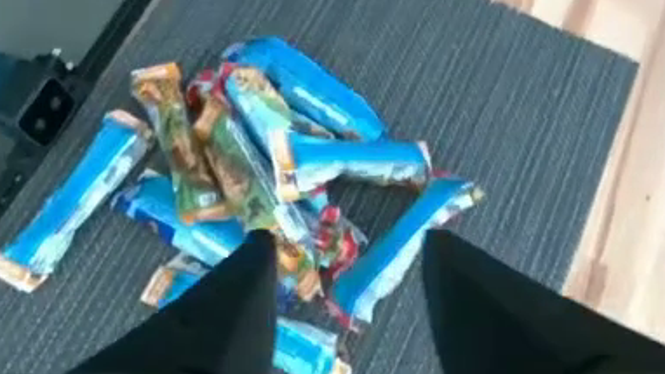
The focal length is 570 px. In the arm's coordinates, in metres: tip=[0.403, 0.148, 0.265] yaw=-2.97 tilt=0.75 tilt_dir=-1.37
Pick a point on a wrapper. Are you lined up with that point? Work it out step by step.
Wrapper: pixel (23, 265)
Spot straight below the gripper: (335, 352)
Offset right in the image ≈ -0.196 m
Offset up in the image ≈ 0.050 m
Image right, in the arm's axes = (cos(yaw), sin(yaw)) = (cos(-2.97), sin(-2.97)) = (-0.985, -0.171)
Image up, in the arm's axes = (-sin(yaw), cos(yaw)) = (0.171, -0.985)
Move = offset right × image right + offset up × image up = -0.196 × (-0.985, -0.171) + 0.050 × (0.171, -0.985) = (0.202, -0.016) m
New position = tip + move = (0.403, 0.148) + (0.202, -0.016) = (0.605, 0.132) m
Distance to move = √(0.202² + (-0.016)²) = 0.203 m
Lined up (within 0.02 m)? 0.203 ≥ 0.02, so no
